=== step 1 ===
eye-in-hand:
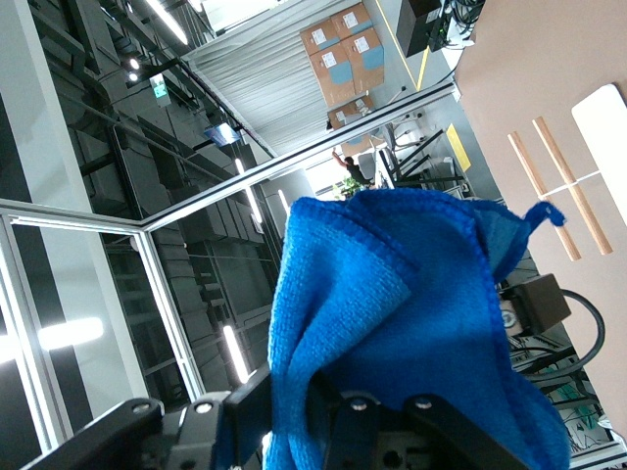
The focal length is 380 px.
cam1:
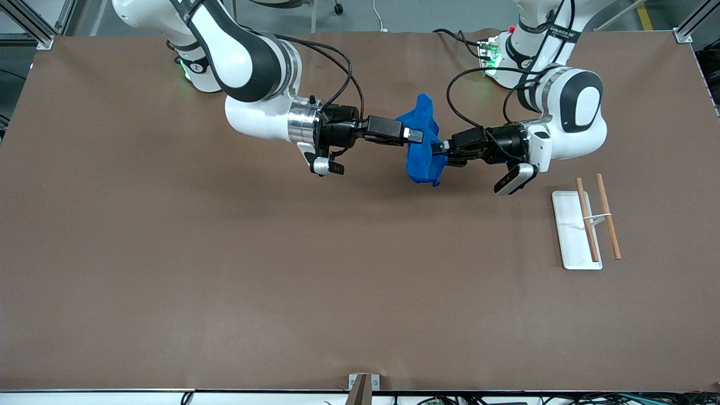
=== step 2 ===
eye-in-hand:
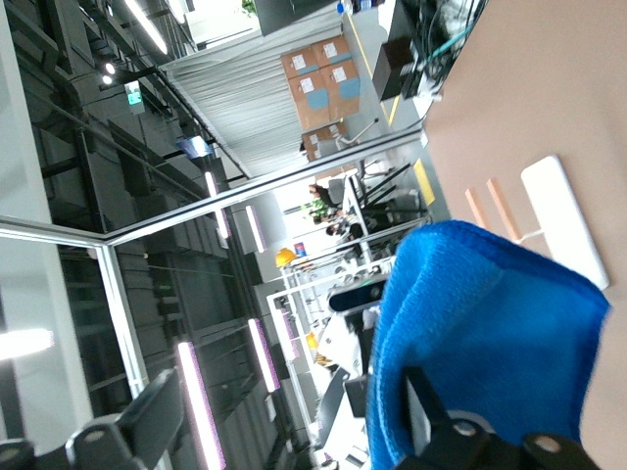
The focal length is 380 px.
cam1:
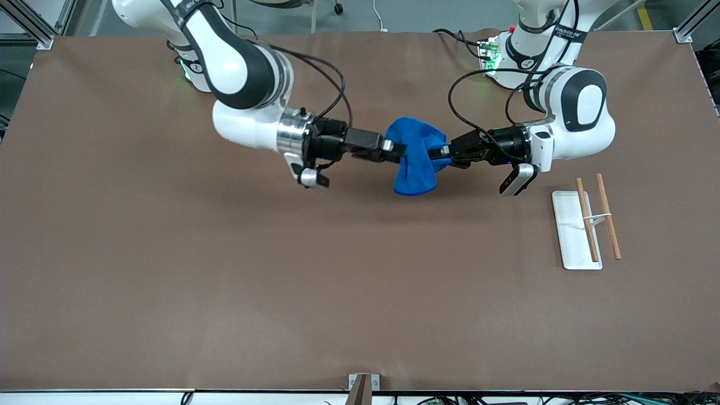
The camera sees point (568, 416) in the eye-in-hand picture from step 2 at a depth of 14.4 cm.
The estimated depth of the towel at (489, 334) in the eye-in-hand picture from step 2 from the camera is 14.5 cm.
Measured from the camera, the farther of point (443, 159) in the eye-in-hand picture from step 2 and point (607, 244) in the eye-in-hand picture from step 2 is point (443, 159) in the eye-in-hand picture from step 2.
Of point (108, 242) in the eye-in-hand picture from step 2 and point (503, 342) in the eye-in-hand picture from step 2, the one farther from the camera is point (108, 242) in the eye-in-hand picture from step 2.
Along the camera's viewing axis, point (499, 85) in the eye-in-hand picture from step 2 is 74.4 cm out.
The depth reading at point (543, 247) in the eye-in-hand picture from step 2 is 74.7 cm.
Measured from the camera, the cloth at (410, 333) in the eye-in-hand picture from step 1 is 12.9 cm away.
